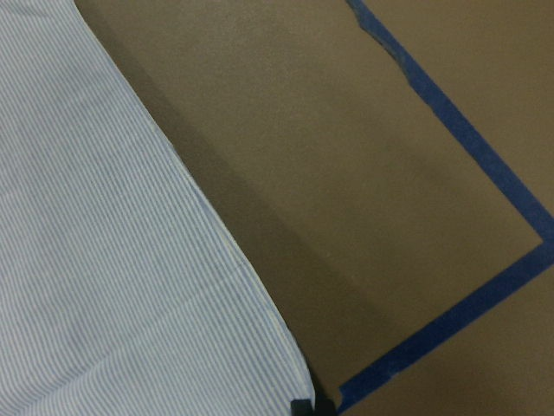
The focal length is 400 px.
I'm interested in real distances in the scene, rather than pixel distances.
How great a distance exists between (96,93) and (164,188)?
0.073m

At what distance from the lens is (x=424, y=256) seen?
18.5 cm

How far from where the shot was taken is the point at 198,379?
0.603ft

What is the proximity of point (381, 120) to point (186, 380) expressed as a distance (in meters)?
0.156

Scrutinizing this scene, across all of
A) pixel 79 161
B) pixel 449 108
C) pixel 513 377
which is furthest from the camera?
pixel 79 161

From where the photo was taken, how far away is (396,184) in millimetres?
193

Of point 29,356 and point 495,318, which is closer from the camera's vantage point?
point 495,318

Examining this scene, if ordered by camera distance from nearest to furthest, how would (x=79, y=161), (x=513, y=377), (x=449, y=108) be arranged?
(x=513, y=377) → (x=449, y=108) → (x=79, y=161)

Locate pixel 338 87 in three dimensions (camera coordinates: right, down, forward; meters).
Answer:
(0.031, -0.061, 0.206)

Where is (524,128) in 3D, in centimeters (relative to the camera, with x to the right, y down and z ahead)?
(11.6, -3.7, 18.8)

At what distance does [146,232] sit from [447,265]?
147mm

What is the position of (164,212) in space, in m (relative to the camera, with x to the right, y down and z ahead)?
(-0.059, 0.003, 0.206)

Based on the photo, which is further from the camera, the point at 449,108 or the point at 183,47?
the point at 183,47

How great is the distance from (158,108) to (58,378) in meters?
0.147

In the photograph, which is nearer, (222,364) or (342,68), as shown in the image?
(222,364)

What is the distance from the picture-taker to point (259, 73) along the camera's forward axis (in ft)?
0.704

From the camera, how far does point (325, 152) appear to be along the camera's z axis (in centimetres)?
20.1

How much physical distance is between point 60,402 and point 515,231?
0.230m

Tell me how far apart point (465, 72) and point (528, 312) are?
11.6cm

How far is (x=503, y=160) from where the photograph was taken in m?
0.187

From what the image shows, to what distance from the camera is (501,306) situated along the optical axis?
0.579 feet

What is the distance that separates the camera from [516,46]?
0.638ft

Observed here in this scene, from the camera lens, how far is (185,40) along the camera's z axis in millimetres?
225
